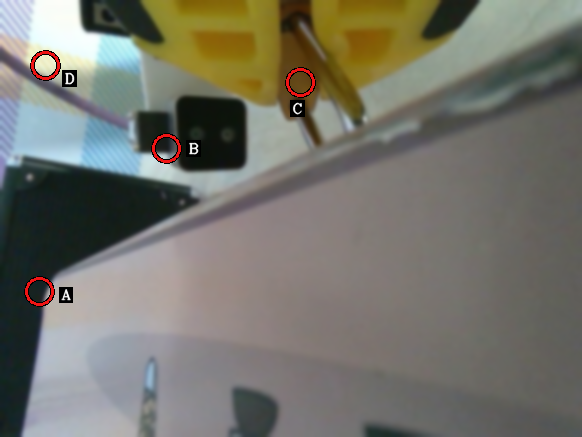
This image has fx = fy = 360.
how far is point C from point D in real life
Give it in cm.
62.1
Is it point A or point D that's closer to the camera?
point A
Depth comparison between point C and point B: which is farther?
point B
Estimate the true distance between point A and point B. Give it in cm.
29.4
